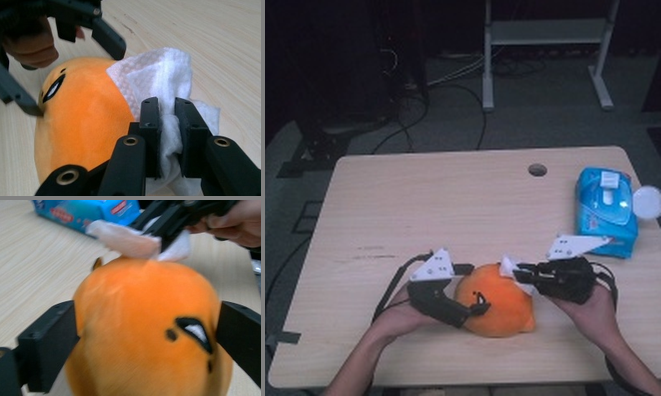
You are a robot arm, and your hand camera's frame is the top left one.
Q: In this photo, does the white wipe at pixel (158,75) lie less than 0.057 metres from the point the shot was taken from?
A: No.
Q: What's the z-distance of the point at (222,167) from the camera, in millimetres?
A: About 52 millimetres from the camera.
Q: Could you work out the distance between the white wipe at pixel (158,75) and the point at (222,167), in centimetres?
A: It's about 6.8 centimetres.
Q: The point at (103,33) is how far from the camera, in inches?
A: The point at (103,33) sits about 6.6 inches away.
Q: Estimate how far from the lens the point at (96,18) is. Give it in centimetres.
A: Looks like 16.8 centimetres.
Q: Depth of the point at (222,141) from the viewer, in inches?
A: Somewhere near 2.6 inches.
